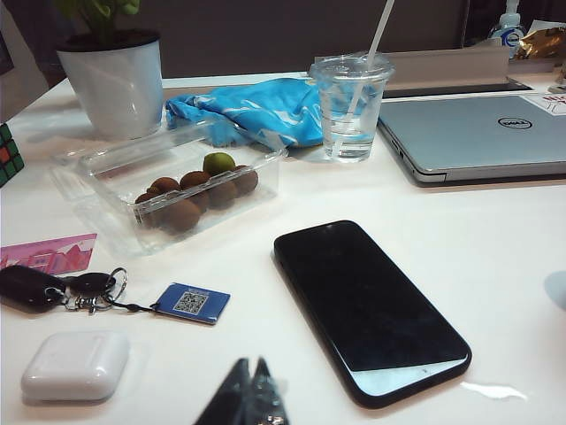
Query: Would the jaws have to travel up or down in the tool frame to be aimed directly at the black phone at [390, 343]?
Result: Down
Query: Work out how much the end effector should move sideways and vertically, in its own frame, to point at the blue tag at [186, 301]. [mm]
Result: Left by 70 mm and down by 122 mm
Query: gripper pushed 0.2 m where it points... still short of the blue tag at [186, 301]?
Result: No
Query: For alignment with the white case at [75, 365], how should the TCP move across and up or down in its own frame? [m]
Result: Left by 0.118 m and down by 0.113 m
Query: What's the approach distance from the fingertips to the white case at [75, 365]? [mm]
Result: 98 mm
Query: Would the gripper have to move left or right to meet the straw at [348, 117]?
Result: Right
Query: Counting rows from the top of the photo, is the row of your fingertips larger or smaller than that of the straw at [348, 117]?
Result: Larger
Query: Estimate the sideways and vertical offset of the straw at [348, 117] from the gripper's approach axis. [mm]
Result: Right by 72 mm and down by 46 mm
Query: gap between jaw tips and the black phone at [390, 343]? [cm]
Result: 18.4 cm
